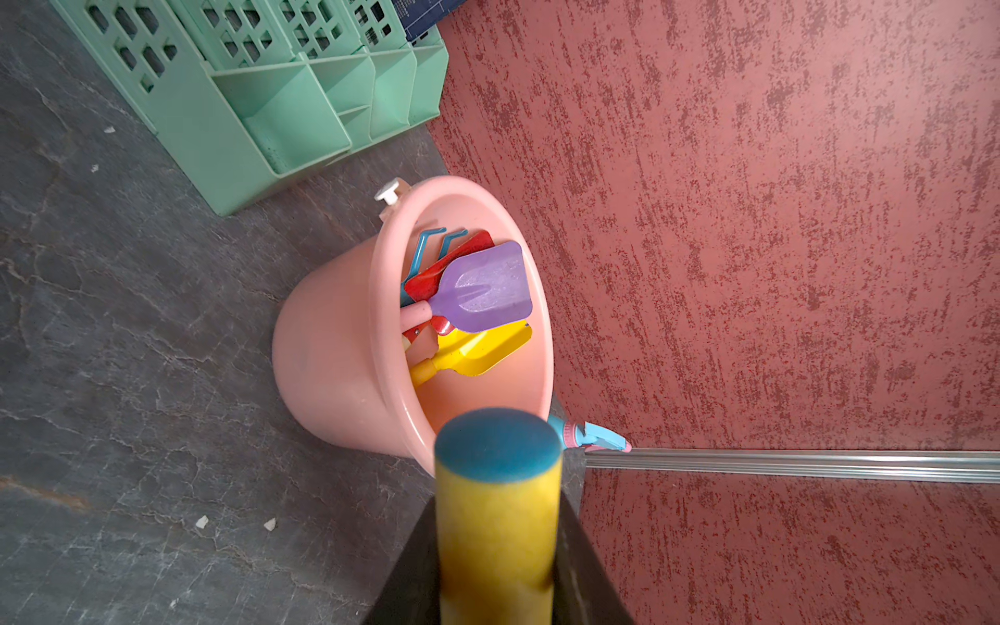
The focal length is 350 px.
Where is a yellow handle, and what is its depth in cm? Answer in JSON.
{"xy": [422, 372], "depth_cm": 32.9}
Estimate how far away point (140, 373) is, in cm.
23.2
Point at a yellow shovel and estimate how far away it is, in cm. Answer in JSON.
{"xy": [470, 354], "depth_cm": 35.4}
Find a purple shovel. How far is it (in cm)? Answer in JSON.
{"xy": [484, 298], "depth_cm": 33.5}
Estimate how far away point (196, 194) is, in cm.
27.4
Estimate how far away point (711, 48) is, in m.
0.405
